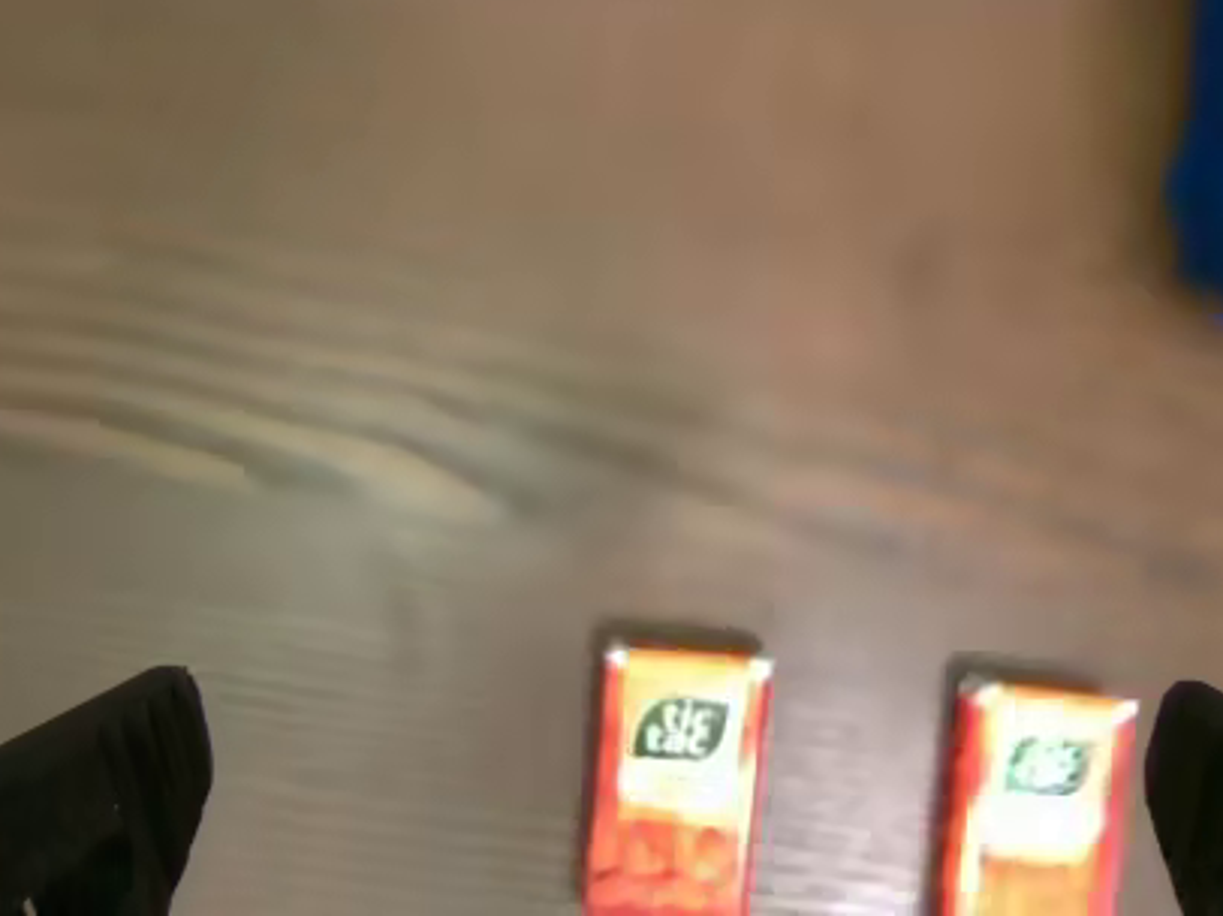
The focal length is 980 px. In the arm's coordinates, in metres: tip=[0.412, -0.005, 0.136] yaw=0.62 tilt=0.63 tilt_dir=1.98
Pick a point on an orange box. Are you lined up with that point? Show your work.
Orange box: pixel (682, 700)
Where the gripper would land, going straight down: (606, 608)
Offset right in the picture ≈ 0.018 m
Offset up in the picture ≈ -0.020 m
Picture right, in the arm's axes = (cos(yaw), sin(yaw)) = (cos(0.62), sin(0.62)) = (0.814, 0.581)
Picture up, in the arm's axes = (-sin(yaw), cos(yaw)) = (-0.581, 0.814)
Move = offset right × picture right + offset up × picture up = 0.018 × (0.814, 0.581) + (-0.020) × (-0.581, 0.814) = (0.026, -0.006) m
Target = tip + move = (0.412, -0.005) + (0.026, -0.006) = (0.438, -0.011) m
Distance to move = √(0.026² + (-0.006)²) = 0.027 m
Lined up (within 0.02 m)? 0.027 ≥ 0.02, so no
